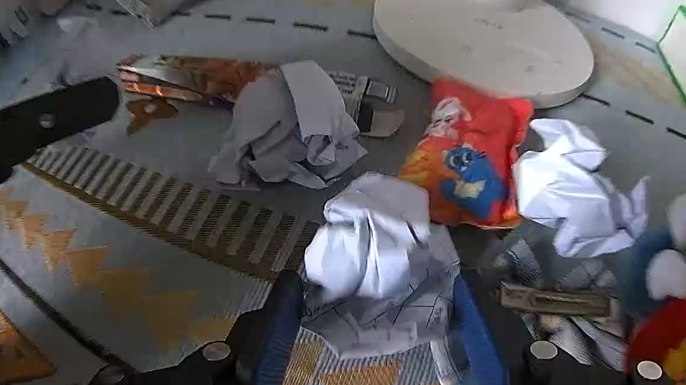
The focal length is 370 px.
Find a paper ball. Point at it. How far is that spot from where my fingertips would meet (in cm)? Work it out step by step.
Where the fingertips would meet: at (377, 284), depth ≈ 12.9 cm
Paper ball: at (376, 257), depth ≈ 10.0 cm
Ahead = object depth - fingertip depth = 10.0 - 12.9 = -2.9 cm
Right of the fingertips ≈ -0.1 cm
Down from the fingertips ≈ -1.6 cm
Total distance = √(ahead² + right² + down²) = √((-2.9)² + (-0.1)² + (-1.6)²) = 3.3 cm
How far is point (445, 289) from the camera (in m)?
0.109
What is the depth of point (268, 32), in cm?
22.7
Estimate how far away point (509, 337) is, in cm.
7.9
